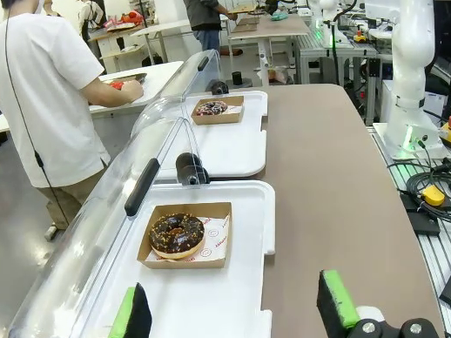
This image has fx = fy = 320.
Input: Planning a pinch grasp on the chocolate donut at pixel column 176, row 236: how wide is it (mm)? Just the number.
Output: 89
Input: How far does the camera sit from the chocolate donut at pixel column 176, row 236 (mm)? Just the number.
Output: 508
